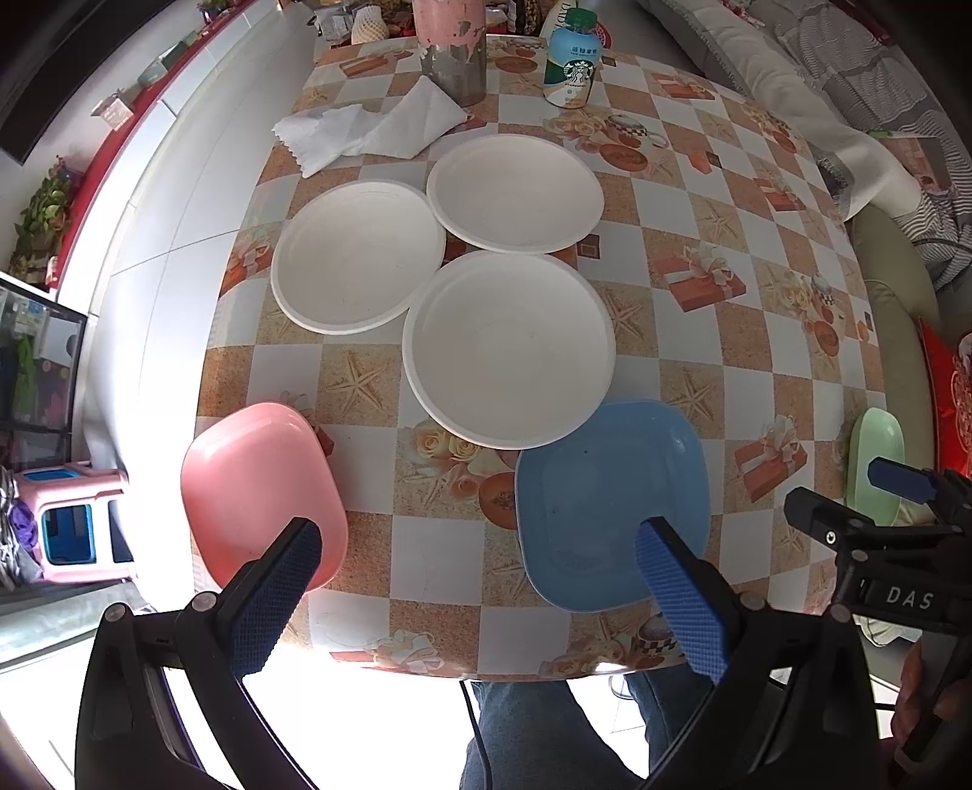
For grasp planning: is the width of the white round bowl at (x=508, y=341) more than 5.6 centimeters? Yep.
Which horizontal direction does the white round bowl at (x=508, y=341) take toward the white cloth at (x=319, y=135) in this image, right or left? Left.
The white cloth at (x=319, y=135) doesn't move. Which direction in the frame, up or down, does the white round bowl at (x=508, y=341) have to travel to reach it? Up.
